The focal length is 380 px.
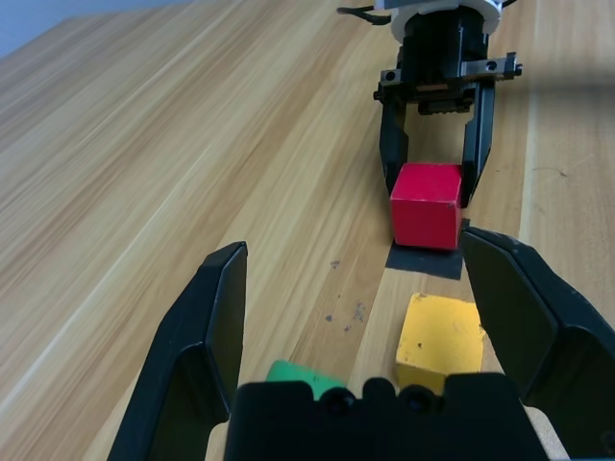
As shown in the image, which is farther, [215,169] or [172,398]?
[215,169]

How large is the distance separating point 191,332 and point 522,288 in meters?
0.074

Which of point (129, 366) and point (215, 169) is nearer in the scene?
point (129, 366)

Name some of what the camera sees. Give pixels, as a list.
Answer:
- green block (303, 376)

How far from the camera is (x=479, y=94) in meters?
0.240

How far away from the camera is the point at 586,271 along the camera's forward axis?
0.751 ft

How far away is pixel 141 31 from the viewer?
66.2 cm

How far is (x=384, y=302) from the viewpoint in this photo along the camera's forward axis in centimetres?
24.6

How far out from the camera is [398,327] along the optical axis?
0.764 feet

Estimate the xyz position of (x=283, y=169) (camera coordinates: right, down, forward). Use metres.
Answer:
(-0.022, -0.059, 0.356)

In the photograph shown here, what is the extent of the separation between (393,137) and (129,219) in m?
0.251

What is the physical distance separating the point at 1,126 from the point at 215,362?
2.120 ft

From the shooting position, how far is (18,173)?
0.445 meters

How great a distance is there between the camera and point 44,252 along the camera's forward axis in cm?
34.9

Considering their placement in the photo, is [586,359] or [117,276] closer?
[586,359]

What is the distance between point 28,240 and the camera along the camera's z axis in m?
0.363

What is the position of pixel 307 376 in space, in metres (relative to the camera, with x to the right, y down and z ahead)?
(0.000, 0.070, 0.184)

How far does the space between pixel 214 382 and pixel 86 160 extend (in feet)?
1.423
